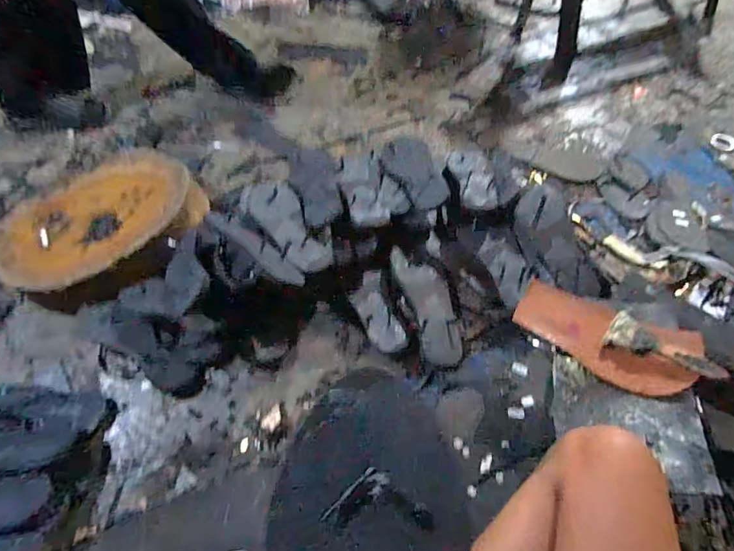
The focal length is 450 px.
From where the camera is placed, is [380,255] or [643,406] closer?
[643,406]

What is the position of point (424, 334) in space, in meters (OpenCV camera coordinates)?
(0.099, 0.097, 0.751)

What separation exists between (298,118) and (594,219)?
29.76 inches

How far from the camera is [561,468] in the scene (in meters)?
0.466

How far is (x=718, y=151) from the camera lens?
0.969 metres

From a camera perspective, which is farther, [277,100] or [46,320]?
[277,100]

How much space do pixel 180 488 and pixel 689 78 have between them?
150.0 centimetres

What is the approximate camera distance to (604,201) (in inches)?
36.06

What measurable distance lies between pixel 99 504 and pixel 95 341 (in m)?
0.255

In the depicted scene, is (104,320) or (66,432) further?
(104,320)

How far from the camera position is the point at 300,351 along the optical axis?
767 millimetres

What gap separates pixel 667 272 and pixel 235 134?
3.332 ft

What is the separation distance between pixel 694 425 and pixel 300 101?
43.03 inches

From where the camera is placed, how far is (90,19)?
141.0 cm

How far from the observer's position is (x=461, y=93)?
1.198 metres

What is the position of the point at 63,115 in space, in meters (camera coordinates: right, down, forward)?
(-0.772, -0.414, 1.211)

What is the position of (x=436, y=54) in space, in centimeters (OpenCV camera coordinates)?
(21.4, -67.1, 131.3)

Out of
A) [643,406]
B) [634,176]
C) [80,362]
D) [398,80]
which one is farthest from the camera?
[398,80]

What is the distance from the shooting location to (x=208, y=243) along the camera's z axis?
2.555ft

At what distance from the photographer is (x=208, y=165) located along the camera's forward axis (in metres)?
1.059

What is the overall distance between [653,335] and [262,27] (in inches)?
55.84

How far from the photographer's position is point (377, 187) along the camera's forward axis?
2.802 ft

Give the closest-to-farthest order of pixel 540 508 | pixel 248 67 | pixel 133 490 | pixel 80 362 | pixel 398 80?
pixel 540 508, pixel 133 490, pixel 80 362, pixel 248 67, pixel 398 80
